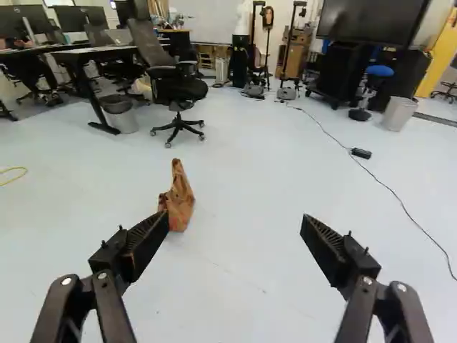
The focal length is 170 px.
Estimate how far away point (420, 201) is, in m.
1.339
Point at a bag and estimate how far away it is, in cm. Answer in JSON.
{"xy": [179, 201], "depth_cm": 109.1}
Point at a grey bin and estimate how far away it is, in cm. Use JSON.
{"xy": [120, 115], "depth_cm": 196.8}
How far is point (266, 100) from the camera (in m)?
3.260
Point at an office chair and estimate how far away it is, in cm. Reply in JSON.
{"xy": [177, 88], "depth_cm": 164.3}
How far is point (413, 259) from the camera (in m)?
0.991
